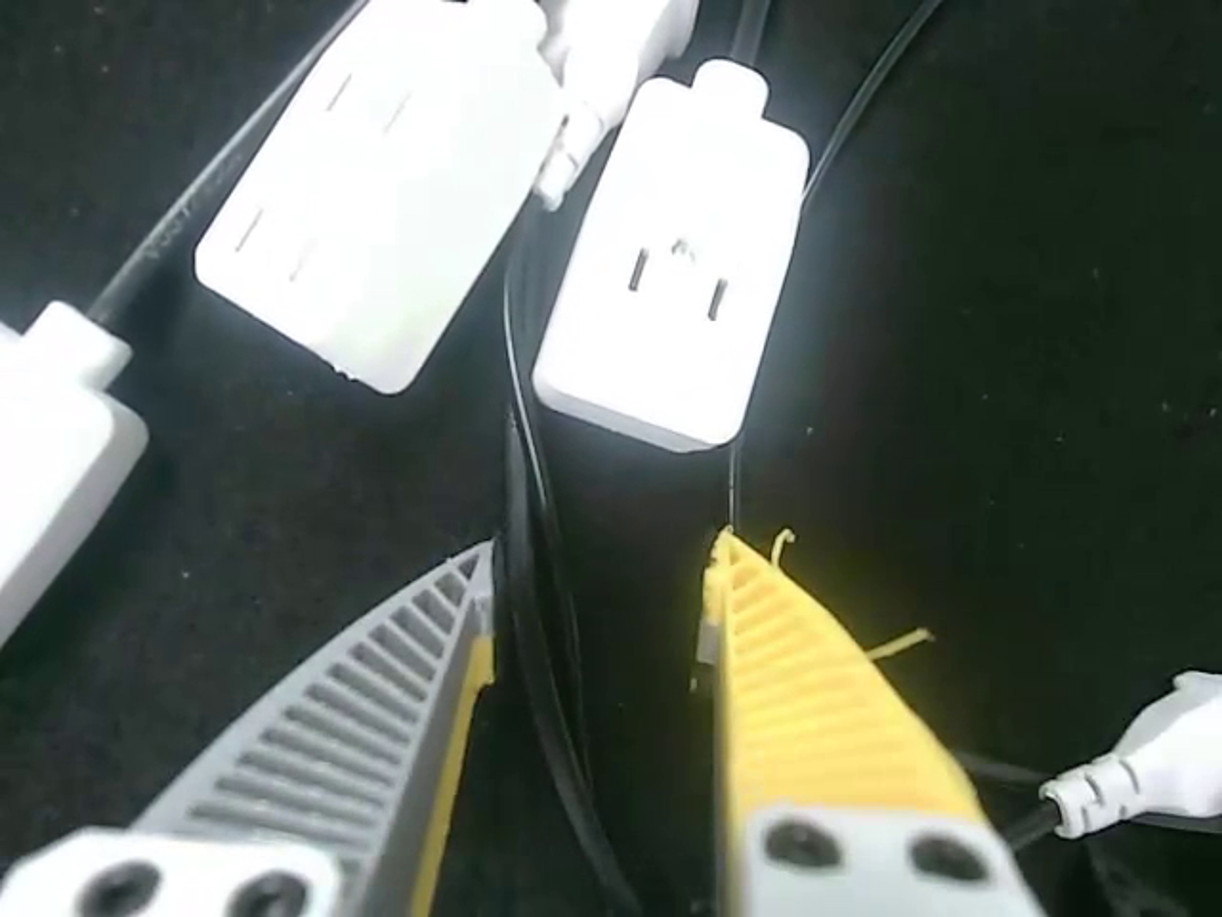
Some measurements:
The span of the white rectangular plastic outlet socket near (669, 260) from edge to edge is 3.1 centimeters.
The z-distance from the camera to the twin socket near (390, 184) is 11.7 centimeters.
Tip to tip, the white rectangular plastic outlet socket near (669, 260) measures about 5.9 centimeters.
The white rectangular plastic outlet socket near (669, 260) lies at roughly 12.6 centimeters from the camera.
